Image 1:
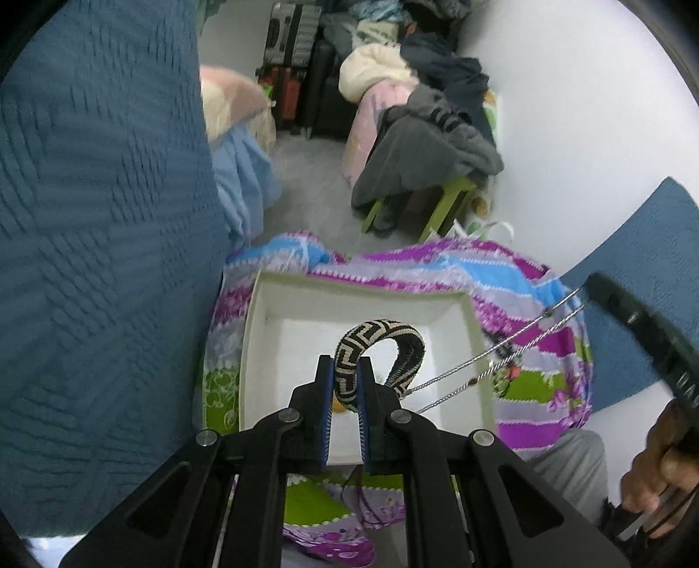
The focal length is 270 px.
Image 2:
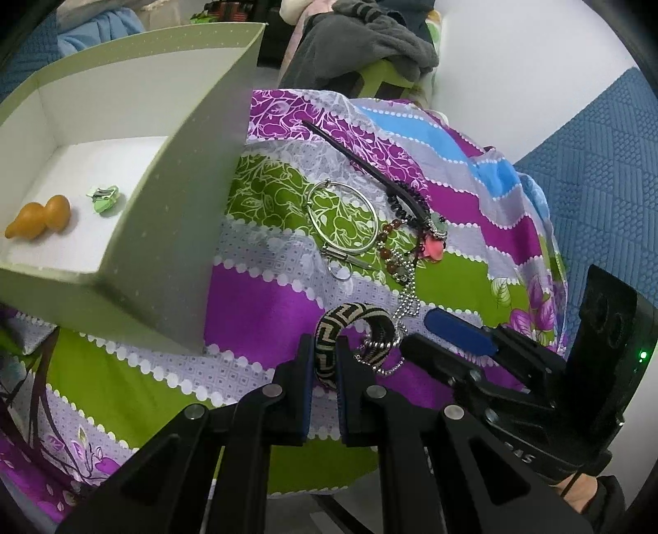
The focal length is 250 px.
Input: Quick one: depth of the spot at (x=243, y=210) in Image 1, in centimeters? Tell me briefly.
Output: It's about 38.4 cm away.
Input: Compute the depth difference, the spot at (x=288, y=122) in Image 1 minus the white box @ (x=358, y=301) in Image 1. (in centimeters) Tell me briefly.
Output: I'd say 105.8 cm.
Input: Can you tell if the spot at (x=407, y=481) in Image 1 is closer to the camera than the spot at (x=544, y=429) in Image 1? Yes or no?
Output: Yes.
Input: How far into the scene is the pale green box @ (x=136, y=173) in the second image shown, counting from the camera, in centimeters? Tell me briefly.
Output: Somewhere near 15.1 cm.
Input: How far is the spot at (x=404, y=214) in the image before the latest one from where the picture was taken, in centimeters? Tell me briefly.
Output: Maybe 120.7 cm.
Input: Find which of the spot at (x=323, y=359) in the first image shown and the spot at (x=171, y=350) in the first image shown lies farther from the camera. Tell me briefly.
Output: The spot at (x=171, y=350) in the first image shown, by depth.
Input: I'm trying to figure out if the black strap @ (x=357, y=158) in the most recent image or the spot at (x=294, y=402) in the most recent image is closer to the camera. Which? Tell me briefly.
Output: That's the spot at (x=294, y=402) in the most recent image.
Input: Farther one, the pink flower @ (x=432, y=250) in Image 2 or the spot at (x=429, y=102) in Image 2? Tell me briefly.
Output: That's the spot at (x=429, y=102) in Image 2.
